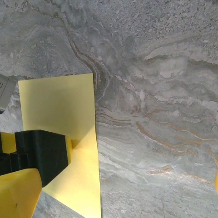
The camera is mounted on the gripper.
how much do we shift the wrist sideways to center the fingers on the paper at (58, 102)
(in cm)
Left by 9.7 cm.
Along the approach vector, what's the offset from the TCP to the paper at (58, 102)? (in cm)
16.1 cm.
